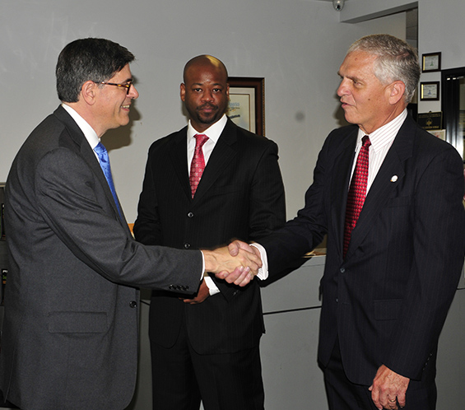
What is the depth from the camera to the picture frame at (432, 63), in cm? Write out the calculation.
Opposite edges: (431, 52), (431, 72)
Physical size parallel to the image plane ~ 18.4 cm
Apparent size = 72 - 52 = 20 px
Focal length ~ 570 px
Distance = focal length * physical size / apparent size = 570 * 18.4 / 20 = 524.4 cm
